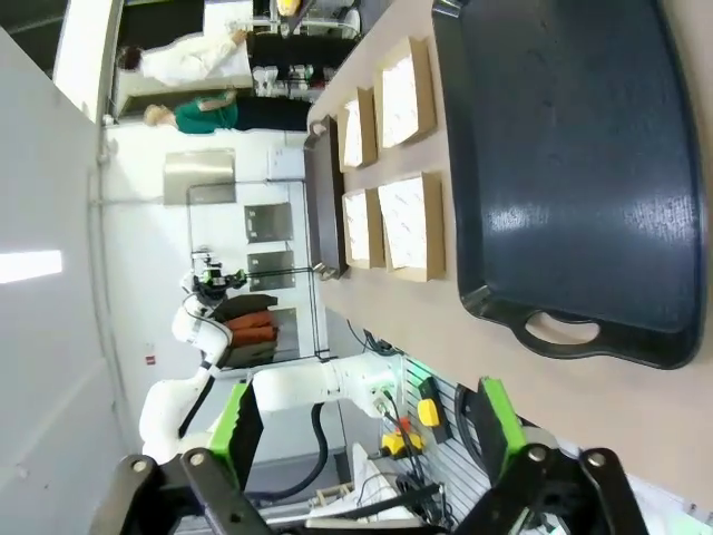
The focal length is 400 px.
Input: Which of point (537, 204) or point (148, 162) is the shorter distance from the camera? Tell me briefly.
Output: Closer: point (537, 204)
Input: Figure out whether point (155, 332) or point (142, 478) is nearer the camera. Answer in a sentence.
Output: Point (142, 478) is closer.
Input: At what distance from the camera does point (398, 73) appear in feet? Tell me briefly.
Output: Maybe 1.8ft.
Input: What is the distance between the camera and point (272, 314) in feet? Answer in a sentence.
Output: Point (272, 314) sits about 13.3ft away.
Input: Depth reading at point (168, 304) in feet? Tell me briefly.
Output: Around 12.1ft.
